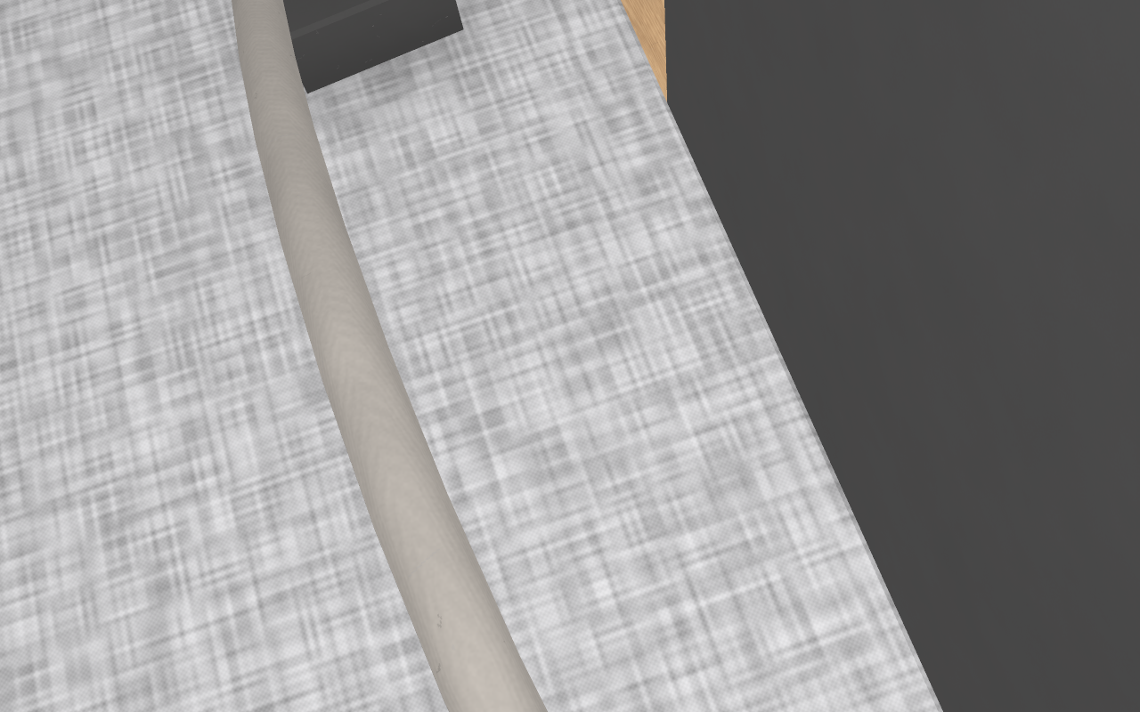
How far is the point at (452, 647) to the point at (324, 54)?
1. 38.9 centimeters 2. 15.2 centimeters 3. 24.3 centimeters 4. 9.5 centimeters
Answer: 1. 38.9 centimeters
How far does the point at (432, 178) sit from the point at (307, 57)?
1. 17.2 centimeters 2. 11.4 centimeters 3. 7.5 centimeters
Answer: 3. 7.5 centimeters
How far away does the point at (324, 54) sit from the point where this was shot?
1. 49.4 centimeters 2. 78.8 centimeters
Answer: 1. 49.4 centimeters
